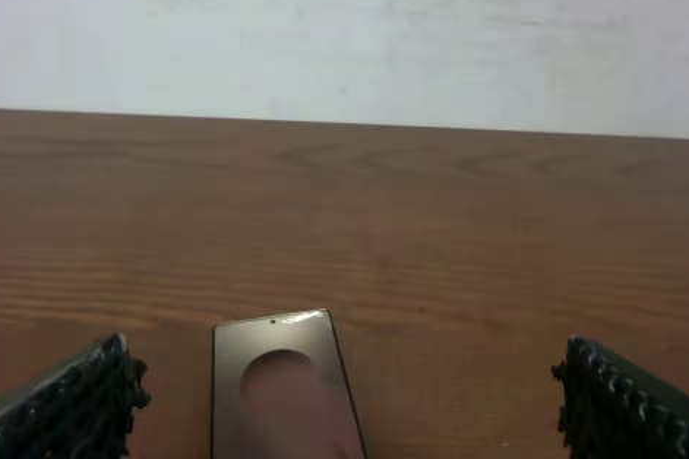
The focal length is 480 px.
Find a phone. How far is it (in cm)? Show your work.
Location: (284, 415)
Edges: (212, 384), (347, 384)
Span in pixels = 347 - 212 = 135 px
Real span ≈ 7.8 cm
Distance = focal length · real span / span in pixels = 480 · 7.8 / 135 = 27.7 cm
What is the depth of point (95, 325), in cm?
30.3
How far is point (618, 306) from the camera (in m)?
0.35
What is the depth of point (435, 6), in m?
0.56
